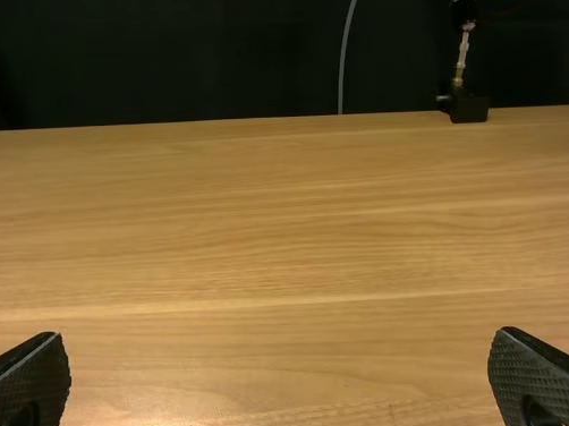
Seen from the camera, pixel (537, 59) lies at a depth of 698 millimeters.
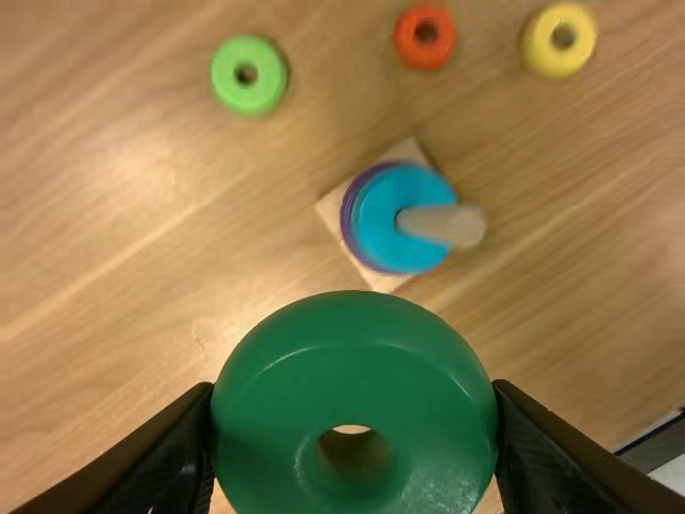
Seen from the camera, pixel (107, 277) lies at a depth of 319 millimeters.
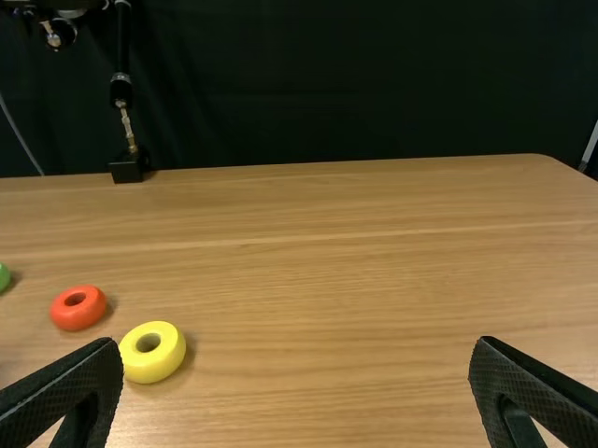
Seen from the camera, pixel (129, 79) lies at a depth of 567 millimeters.
